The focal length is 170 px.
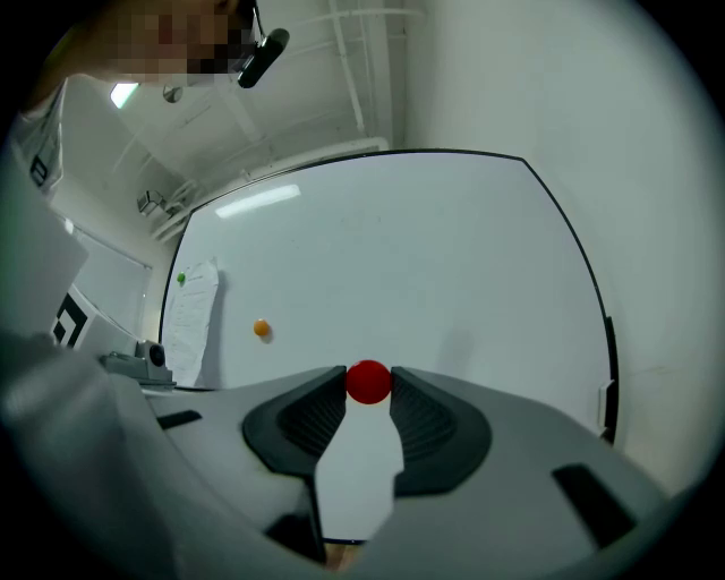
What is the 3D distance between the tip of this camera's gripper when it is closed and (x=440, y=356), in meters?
0.187

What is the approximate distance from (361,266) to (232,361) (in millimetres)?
300

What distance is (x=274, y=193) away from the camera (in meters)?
0.384

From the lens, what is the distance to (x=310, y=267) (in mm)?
303

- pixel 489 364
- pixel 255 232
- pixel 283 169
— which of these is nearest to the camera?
pixel 489 364

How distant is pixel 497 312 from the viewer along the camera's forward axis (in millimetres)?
250

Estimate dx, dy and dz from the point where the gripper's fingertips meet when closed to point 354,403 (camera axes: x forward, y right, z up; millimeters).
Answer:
(118, -10, -120)

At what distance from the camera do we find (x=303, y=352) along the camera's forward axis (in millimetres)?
256

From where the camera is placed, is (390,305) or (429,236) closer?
(390,305)

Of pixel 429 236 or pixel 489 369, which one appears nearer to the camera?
pixel 489 369

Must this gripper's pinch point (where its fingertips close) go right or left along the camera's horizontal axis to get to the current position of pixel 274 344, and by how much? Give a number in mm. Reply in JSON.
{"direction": "left", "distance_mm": 147}

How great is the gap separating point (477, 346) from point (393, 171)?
41.4 cm

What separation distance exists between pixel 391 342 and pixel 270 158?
97.88 inches

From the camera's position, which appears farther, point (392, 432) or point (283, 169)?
point (283, 169)

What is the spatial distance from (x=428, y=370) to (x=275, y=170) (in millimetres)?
1830

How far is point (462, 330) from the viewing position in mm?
247

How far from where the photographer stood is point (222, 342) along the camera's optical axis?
26.9 cm

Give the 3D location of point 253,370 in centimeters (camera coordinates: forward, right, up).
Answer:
(25.0, -19.6, -14.8)

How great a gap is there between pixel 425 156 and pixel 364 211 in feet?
0.863

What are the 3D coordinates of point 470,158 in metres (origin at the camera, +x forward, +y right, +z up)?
(0.383, 0.307, 0.376)

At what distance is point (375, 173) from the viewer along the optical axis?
0.371m

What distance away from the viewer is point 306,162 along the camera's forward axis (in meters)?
1.287

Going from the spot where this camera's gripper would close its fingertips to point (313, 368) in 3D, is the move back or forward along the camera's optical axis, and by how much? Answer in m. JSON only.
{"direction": "forward", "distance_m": 0.140}

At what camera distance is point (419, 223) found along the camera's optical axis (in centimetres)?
31.5

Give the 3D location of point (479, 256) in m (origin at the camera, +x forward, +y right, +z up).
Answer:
(0.285, 0.214, 0.057)

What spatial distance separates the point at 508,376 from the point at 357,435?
10.17 inches

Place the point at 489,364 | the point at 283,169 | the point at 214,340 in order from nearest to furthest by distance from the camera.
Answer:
the point at 489,364 < the point at 214,340 < the point at 283,169
